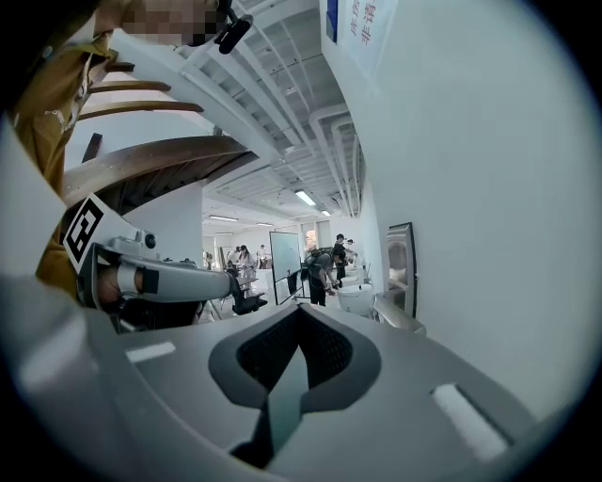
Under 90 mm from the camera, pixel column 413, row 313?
No
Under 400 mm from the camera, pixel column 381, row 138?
Yes
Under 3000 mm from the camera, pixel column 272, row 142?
Yes
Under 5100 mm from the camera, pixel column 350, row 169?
Yes
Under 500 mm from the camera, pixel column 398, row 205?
Yes
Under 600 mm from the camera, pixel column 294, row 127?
No
